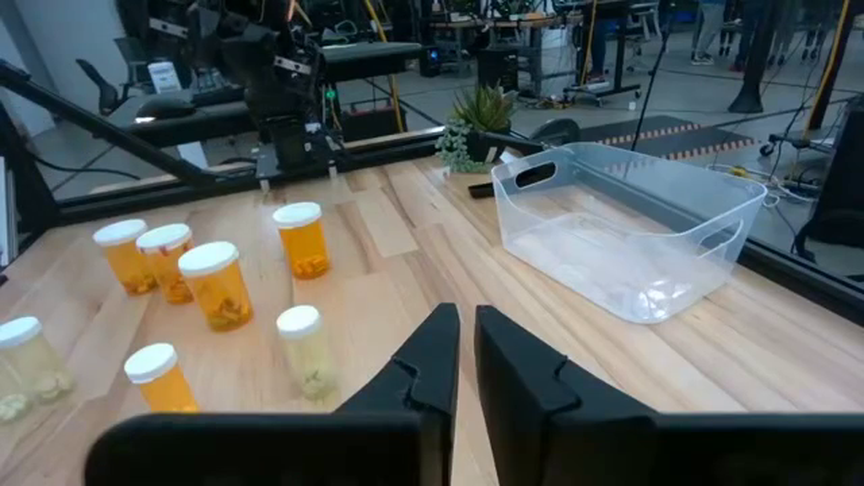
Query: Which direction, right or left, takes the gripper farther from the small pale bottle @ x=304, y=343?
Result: right
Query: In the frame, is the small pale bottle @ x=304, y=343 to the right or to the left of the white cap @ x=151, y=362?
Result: right
